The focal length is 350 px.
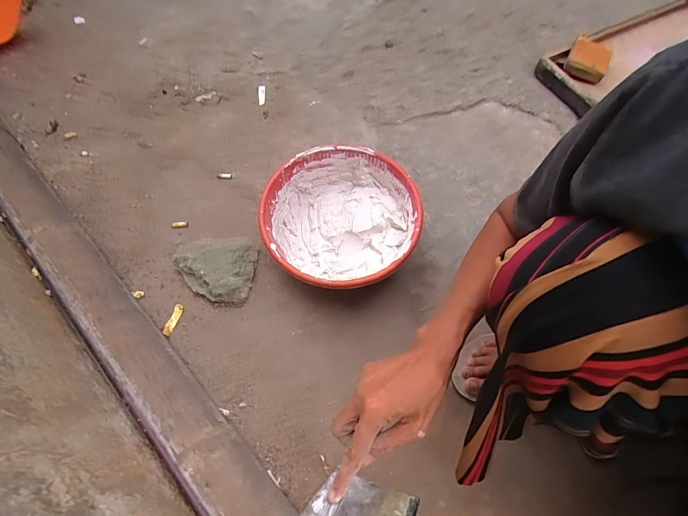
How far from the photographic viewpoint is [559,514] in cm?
48.2

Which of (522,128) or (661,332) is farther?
(522,128)

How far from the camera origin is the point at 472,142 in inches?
30.08

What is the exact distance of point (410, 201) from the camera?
0.595 meters

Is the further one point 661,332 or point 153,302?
point 153,302

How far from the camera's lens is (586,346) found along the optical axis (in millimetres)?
194

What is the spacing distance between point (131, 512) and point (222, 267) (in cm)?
33.2

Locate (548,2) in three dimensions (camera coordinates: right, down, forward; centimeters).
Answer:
(55.5, -69.2, 95.4)

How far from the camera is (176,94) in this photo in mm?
830

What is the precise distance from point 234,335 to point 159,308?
14.0cm

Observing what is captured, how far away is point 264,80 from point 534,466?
0.911 meters

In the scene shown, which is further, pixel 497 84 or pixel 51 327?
pixel 497 84

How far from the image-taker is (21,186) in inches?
23.95

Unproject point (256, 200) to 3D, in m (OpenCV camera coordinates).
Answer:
(-0.171, -0.111, 0.686)

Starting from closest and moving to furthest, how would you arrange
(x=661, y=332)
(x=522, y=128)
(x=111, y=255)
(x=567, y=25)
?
(x=661, y=332) < (x=111, y=255) < (x=522, y=128) < (x=567, y=25)

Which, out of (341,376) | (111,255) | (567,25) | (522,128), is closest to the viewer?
(341,376)

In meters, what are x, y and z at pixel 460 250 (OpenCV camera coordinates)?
(0.213, -0.014, 0.642)

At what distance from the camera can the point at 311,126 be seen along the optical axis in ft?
2.553

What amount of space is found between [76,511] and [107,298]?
12.29 inches

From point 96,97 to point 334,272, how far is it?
725 millimetres

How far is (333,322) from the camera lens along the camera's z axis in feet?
1.930

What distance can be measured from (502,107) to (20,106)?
1087mm

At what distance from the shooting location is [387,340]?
1.871ft
